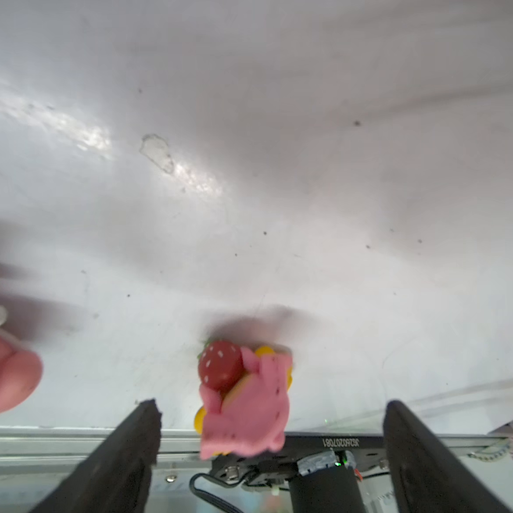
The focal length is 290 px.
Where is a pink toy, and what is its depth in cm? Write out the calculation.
Location: (243, 425)
Edges: (203, 402), (288, 402)
Span in the image = 288 - 203 = 85 px
Real span: about 3.7 cm
Depth = focal length * real span / span in the image = 290 * 3.7 / 85 = 12.6 cm
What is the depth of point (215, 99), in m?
0.077
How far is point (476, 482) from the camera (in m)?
0.062
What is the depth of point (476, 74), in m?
0.084
